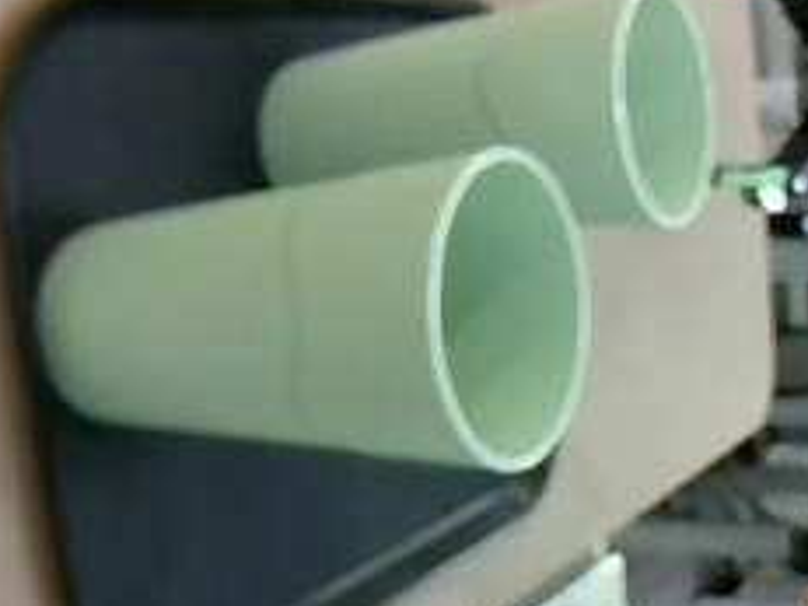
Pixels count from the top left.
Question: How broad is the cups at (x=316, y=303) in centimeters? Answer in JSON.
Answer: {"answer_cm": 7.2}

